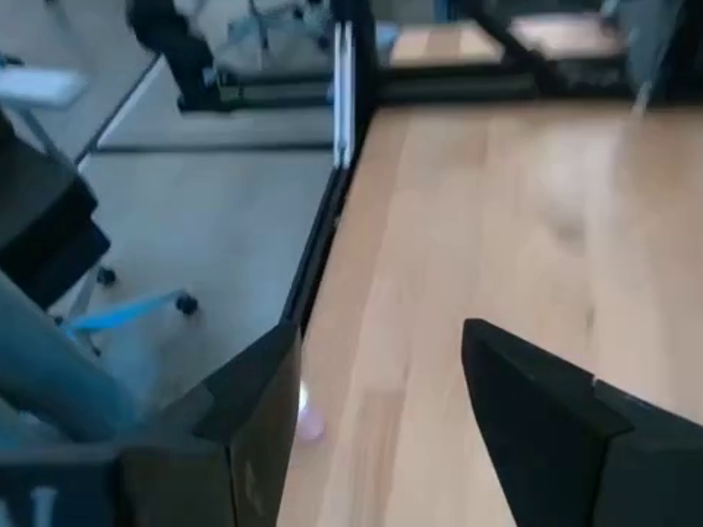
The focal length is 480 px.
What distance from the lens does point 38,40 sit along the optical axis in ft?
8.89

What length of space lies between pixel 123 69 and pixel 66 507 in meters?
3.37

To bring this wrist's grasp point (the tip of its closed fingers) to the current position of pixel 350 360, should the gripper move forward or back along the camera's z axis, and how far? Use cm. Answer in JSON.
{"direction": "forward", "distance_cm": 29.2}

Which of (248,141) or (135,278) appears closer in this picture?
(135,278)

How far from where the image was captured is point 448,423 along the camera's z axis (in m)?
0.35

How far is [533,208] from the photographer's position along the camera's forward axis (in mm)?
460

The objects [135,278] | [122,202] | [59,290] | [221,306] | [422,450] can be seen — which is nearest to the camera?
[422,450]

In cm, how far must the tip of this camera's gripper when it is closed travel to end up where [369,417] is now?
27.8

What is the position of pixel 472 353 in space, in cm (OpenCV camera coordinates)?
(2.7, 2.0, 10.7)

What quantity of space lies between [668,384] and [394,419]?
0.20m

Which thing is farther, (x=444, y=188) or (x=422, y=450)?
(x=444, y=188)

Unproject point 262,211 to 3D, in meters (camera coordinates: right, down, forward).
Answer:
(-0.346, -0.204, 1.838)

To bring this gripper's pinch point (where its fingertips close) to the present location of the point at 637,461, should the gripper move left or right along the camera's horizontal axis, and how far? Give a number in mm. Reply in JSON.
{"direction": "right", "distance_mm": 26}

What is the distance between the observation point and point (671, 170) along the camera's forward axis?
1.492 ft

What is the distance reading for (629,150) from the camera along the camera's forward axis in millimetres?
480

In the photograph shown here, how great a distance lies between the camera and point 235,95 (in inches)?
26.22

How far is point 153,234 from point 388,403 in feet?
5.67

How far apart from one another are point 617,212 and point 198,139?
2.13 meters

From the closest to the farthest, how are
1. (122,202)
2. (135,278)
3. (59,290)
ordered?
(59,290), (135,278), (122,202)

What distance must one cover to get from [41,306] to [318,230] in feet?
2.87

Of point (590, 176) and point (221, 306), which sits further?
point (221, 306)

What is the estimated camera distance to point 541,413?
7.9cm

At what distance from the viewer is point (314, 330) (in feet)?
1.40

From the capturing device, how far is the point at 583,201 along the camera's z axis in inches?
17.82

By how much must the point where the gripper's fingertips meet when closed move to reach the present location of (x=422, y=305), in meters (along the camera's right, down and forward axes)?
(0.054, 0.019, 0.310)

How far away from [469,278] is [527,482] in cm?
35.2

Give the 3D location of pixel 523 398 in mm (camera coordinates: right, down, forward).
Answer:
(30, 24, 84)
